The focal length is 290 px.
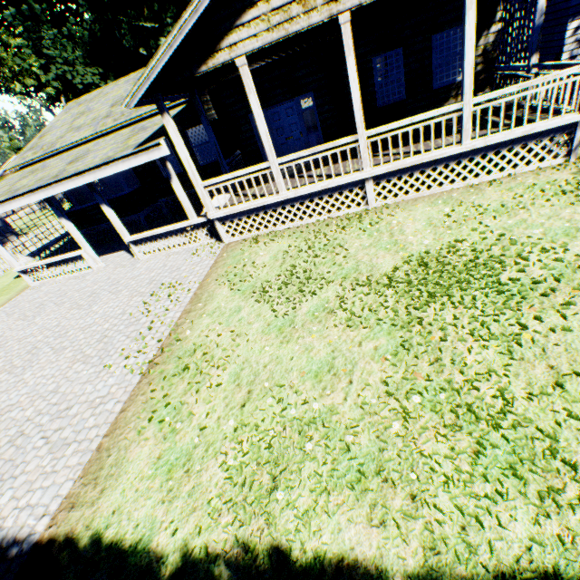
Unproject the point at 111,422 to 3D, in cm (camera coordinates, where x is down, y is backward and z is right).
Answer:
(226, -494, -305)

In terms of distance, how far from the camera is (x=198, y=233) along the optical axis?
10.5 m

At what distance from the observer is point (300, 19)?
6.43m

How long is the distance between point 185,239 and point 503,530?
11854 millimetres

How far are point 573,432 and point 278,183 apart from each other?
7.99 metres

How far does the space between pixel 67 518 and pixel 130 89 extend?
1734cm

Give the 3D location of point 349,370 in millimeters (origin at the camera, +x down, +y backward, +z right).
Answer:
(1200, -4340, 888)

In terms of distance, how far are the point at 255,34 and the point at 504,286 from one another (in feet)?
24.6

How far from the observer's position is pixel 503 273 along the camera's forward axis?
16.2 ft

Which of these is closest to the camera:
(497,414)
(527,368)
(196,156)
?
(497,414)

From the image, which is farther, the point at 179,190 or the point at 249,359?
the point at 179,190

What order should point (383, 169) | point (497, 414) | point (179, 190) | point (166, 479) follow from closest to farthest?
point (497, 414), point (166, 479), point (383, 169), point (179, 190)

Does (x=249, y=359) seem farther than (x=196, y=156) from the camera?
No

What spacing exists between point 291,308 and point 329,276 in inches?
46.6

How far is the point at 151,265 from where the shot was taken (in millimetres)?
10523

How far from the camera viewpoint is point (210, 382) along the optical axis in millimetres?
4957

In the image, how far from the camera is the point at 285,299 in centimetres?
616

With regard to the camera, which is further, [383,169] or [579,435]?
[383,169]

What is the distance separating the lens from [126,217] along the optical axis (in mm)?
14273

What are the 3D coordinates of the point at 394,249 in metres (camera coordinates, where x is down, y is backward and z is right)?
(-0.92, -6.59, 2.38)

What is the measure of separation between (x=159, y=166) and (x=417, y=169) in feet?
37.8

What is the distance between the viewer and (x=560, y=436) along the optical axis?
2936 mm

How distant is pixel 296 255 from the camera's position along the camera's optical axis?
7.81 m
